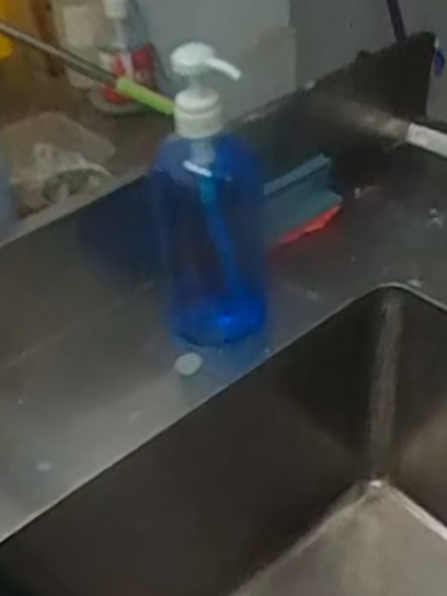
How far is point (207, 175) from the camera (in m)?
0.59
